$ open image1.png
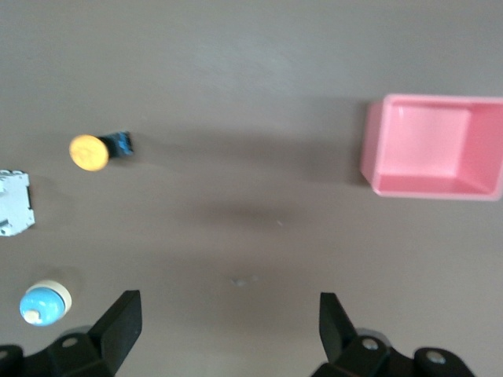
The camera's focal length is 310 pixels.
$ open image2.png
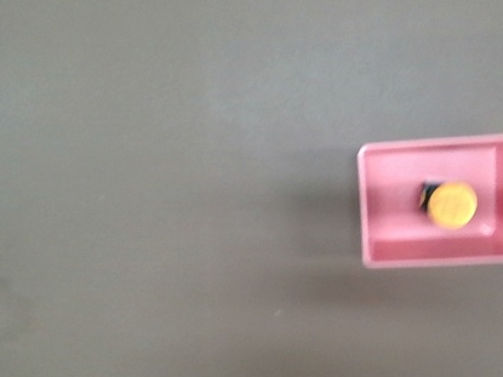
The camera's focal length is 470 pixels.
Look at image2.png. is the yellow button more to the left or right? Right.
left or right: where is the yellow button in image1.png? Left.
